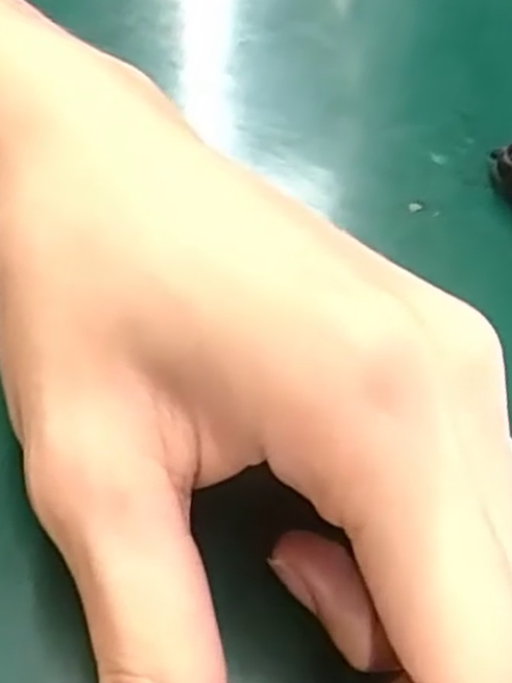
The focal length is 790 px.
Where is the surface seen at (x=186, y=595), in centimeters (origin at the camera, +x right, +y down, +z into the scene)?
(-1.1, 3.9, 12.1)

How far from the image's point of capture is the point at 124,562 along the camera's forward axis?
120 mm

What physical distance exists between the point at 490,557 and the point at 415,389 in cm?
2.6

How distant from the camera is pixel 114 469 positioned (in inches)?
4.87

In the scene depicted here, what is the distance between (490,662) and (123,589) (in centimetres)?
5.4

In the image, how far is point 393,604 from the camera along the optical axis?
111 millimetres

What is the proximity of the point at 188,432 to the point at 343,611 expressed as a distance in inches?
1.96

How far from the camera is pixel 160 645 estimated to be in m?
0.12

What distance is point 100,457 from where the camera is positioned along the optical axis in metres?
0.12

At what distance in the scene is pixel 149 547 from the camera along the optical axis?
0.12 metres

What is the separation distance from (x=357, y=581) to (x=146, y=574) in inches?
1.86

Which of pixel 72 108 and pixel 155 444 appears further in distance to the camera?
pixel 72 108

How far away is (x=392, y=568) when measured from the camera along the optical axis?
0.359 ft

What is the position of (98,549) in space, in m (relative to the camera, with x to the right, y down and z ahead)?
(-0.024, 0.032, 0.120)

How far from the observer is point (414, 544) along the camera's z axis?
0.11 m

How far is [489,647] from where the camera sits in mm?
107

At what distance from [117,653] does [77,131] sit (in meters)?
0.10

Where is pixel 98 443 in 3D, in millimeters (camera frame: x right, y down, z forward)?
(-25, 16, 125)

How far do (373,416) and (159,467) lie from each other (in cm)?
3.9

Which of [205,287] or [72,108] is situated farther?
[72,108]
